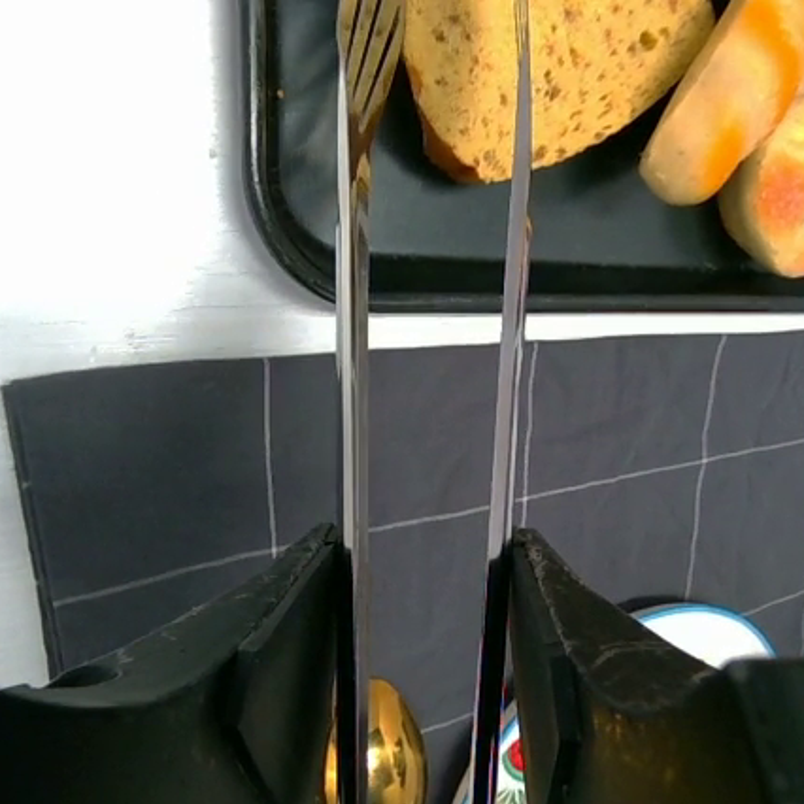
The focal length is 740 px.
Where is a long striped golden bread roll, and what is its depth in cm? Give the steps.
Location: (770, 48)
Edge pixels: (695, 58), (782, 114)
Span in pixels = sqrt((782 - 695)^2 + (114 - 58)^2) = 103 px
True span ≈ 3.3 cm
Distance from the camera = focal length * true span / span in pixels = 740 * 3.3 / 103 = 23.7 cm
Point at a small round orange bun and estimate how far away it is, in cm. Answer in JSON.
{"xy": [791, 206], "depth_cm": 27.4}
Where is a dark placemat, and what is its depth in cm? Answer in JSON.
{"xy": [695, 467], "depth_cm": 33.0}
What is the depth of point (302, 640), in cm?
10.7
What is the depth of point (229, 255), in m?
0.21
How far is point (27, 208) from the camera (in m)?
0.18
